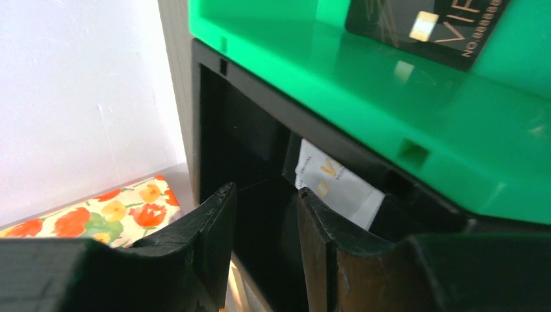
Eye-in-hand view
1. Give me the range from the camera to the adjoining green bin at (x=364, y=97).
The adjoining green bin at (x=364, y=97) sits about 7.2 cm away.
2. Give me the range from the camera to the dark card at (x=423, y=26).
The dark card at (x=423, y=26) sits about 12.3 cm away.
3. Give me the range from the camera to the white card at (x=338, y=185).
The white card at (x=338, y=185) sits about 19.0 cm away.
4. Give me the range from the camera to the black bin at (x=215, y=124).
The black bin at (x=215, y=124) sits about 16.9 cm away.
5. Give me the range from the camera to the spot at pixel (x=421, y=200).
The spot at pixel (x=421, y=200) sits about 6.3 cm away.
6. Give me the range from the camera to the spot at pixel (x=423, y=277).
The spot at pixel (x=423, y=277) sits about 3.4 cm away.
